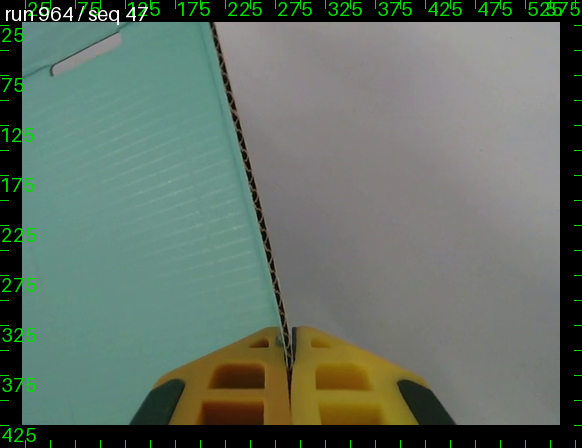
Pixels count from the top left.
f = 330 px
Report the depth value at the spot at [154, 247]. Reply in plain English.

Roughly 13.2 cm.

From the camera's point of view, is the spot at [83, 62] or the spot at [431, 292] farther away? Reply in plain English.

The spot at [431, 292] is farther.

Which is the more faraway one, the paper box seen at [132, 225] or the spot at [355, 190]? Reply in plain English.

The spot at [355, 190] is further.

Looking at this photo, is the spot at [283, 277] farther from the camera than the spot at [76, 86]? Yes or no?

Yes

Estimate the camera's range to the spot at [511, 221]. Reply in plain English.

Looks like 17.1 cm.

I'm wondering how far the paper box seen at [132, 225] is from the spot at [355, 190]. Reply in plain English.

~12.8 cm

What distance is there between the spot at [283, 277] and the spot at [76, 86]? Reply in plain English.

It's about 14.2 cm.

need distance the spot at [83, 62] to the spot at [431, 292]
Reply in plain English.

Estimated: 19.7 cm.

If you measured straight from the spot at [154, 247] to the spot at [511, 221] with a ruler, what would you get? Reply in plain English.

Just about 17.5 cm.

